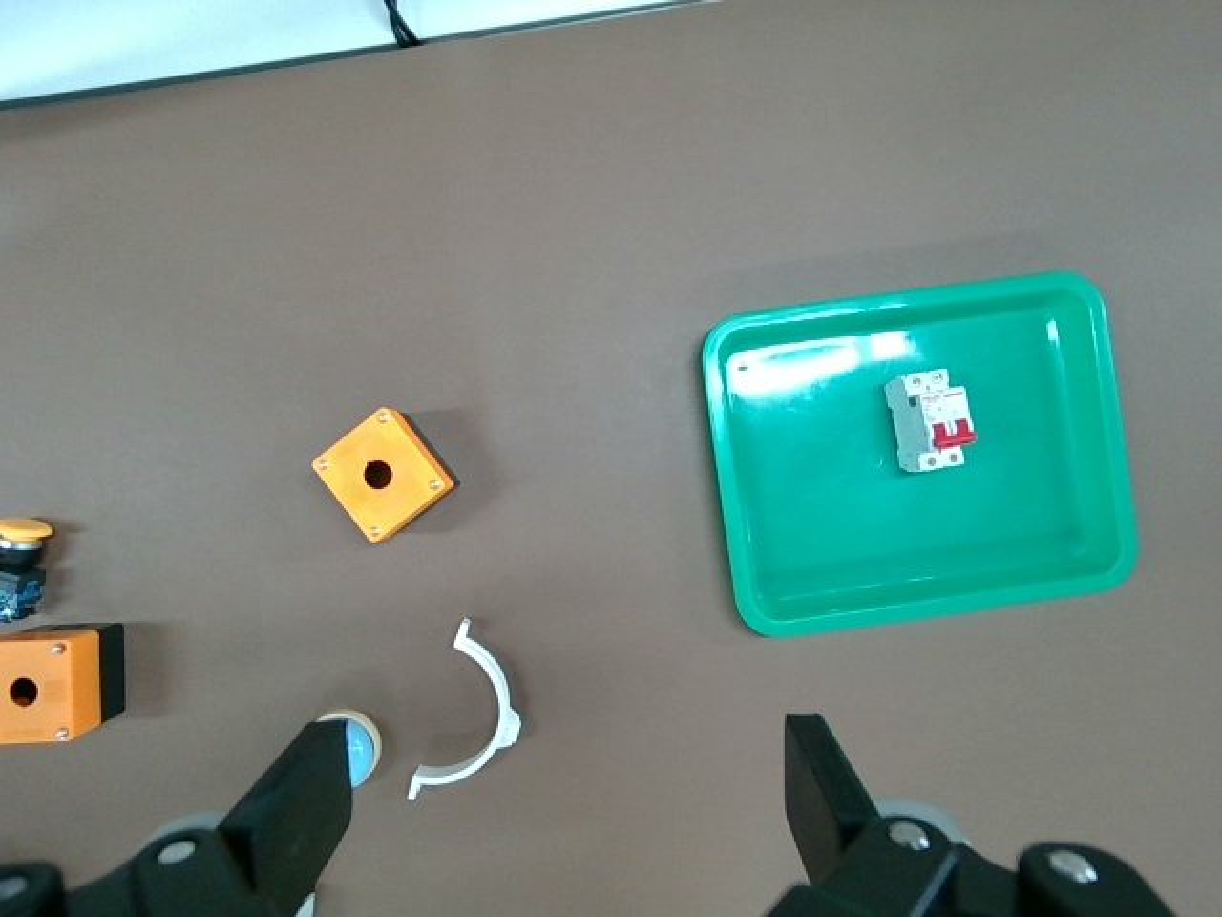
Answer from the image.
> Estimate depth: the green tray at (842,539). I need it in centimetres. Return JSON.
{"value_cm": 62.2}
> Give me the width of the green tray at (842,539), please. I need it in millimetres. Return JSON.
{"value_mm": 331}
